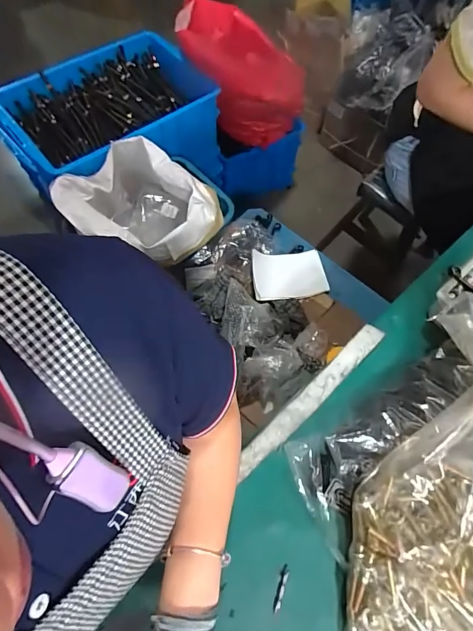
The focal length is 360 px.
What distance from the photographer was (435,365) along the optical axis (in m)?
0.486

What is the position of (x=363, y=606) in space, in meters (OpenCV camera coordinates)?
(0.136, 0.309, 0.381)

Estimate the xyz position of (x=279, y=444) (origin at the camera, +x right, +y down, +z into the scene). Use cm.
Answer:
(6.0, 17.5, 48.9)

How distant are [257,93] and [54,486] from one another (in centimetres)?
126.0

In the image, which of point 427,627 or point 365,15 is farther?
point 365,15

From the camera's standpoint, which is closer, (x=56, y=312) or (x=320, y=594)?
(x=56, y=312)

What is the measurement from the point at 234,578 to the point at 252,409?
0.386 meters

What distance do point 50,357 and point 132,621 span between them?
388mm

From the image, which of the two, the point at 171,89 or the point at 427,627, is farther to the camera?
the point at 171,89

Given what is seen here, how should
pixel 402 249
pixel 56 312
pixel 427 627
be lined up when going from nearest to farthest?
pixel 56 312
pixel 427 627
pixel 402 249

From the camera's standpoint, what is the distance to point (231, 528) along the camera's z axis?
0.463 m

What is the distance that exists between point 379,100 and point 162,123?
953 mm

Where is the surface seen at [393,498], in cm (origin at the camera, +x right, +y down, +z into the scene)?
(18.9, 21.8, 42.4)

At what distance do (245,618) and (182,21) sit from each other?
1255mm

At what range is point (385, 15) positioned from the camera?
1592 millimetres

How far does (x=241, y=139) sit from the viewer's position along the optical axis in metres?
1.424

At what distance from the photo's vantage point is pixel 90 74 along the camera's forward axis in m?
1.112

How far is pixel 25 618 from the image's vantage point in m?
0.224

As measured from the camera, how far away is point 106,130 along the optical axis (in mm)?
1063

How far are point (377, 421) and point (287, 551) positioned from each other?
0.638 feet

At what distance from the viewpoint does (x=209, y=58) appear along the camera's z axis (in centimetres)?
105.2

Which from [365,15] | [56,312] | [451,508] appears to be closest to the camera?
[56,312]

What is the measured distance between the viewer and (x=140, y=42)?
116.7 cm
